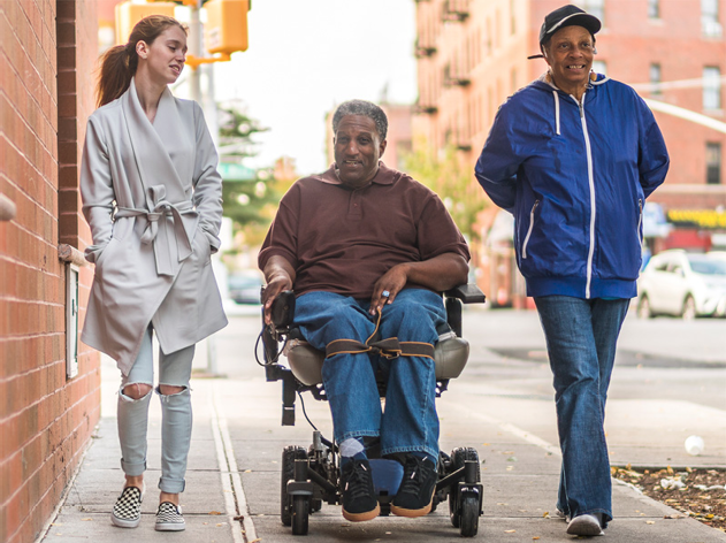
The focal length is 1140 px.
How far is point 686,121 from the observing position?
149 ft

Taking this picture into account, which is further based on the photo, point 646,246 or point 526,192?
point 646,246

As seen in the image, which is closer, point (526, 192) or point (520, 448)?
point (526, 192)

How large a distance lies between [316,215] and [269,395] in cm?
546

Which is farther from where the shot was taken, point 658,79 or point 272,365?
point 658,79

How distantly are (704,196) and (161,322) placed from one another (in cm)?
4372

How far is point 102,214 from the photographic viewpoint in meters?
4.46

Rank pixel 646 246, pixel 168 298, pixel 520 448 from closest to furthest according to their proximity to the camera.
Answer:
pixel 168 298
pixel 520 448
pixel 646 246

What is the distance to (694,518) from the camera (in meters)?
5.06

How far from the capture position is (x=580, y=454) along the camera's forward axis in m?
4.68

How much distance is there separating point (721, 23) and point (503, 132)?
1808 inches

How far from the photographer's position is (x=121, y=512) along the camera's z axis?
450cm

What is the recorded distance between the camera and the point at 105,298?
444cm

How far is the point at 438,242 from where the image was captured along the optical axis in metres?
4.92

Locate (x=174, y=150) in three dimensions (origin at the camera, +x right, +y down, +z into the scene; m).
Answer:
(-0.76, -0.49, 4.57)

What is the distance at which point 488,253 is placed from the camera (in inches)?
1988

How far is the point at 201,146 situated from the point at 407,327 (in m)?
1.16

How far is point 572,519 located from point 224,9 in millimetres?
7701

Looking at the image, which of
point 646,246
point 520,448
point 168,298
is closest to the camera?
point 168,298

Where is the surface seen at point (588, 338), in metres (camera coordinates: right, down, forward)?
(0.94, 0.28, 4.75)

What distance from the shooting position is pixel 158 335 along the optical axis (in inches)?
176

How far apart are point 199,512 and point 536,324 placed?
69.9ft

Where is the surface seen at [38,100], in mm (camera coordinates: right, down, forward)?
(-1300, -685, 4551)
